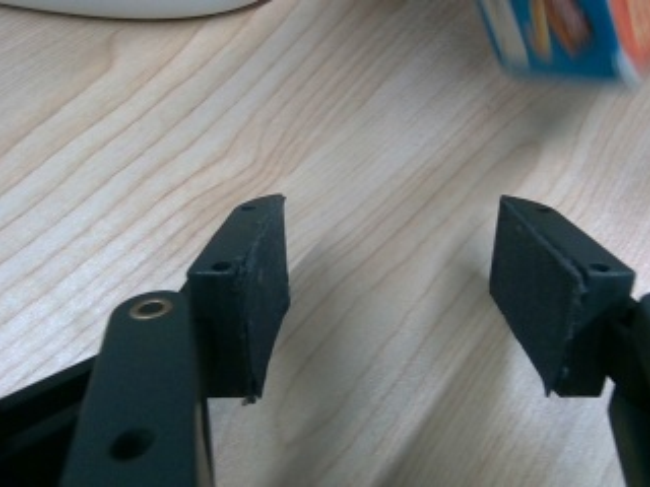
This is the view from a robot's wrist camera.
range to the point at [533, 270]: 7.6cm
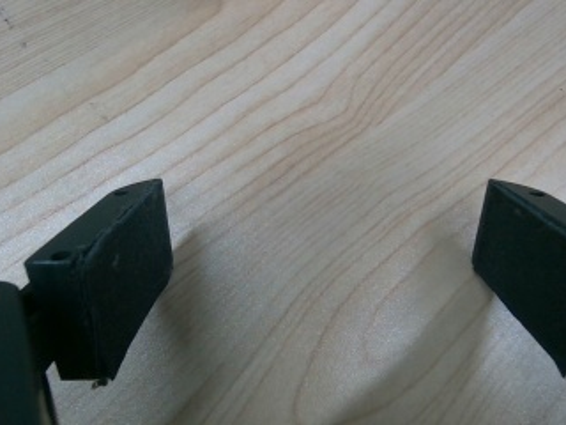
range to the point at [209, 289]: 9.9cm
